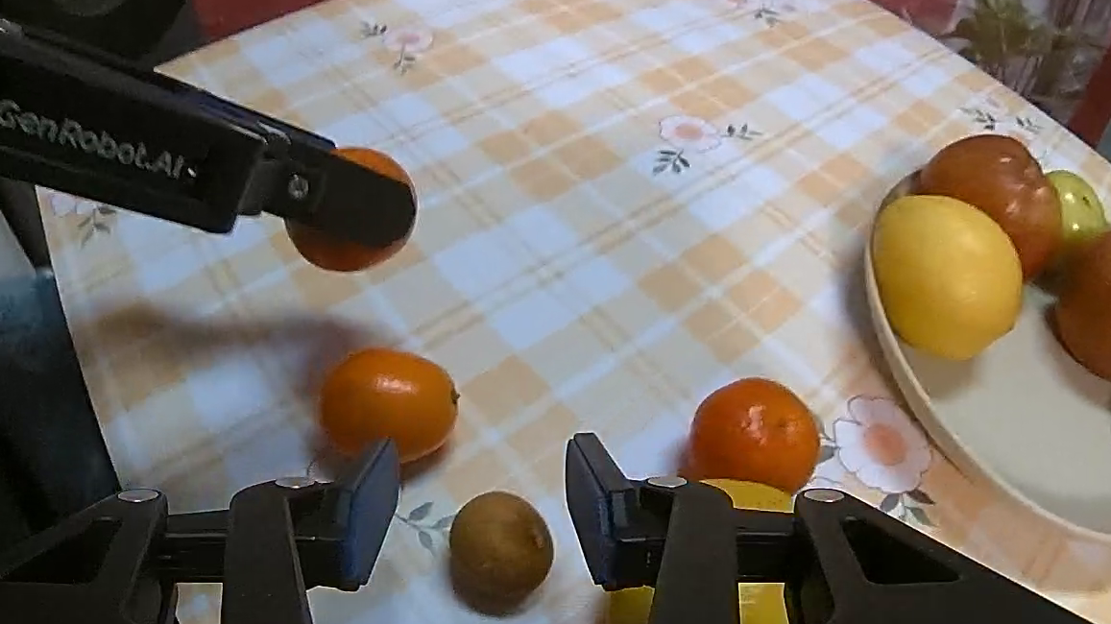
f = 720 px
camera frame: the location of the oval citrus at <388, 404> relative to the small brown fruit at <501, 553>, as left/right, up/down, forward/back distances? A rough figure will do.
31 mm left, 35 mm up and 24 mm forward
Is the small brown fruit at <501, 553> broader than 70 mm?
nope
